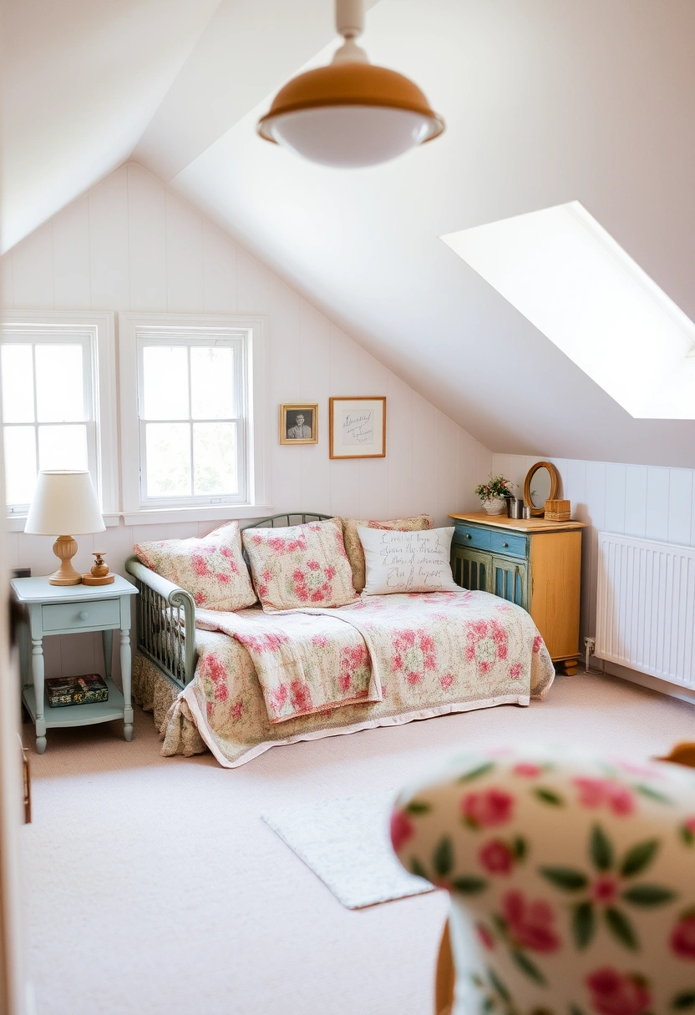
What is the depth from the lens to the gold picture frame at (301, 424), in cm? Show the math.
Edges: (298, 403), (298, 443)
Actual size across the view ≈ 21.2 cm
Size in pixels = 443 − 403 = 40 px
Focal length ≈ 910 px
Depth = focal length × actual size ÷ size in pixels = 910 × 21.2 ÷ 40 = 482.3 cm
